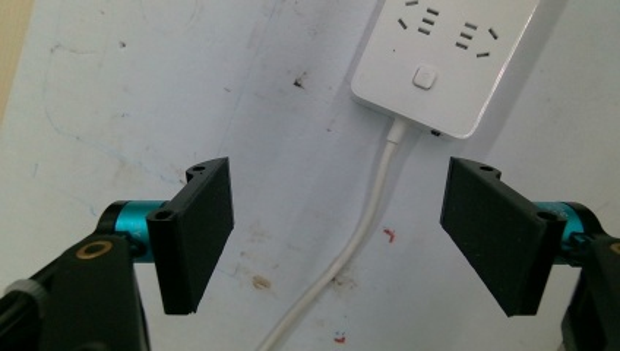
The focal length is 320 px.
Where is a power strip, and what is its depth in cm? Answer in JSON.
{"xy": [439, 66], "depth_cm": 20.1}
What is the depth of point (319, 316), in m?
0.256
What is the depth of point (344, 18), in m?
0.236
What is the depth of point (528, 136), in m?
0.222
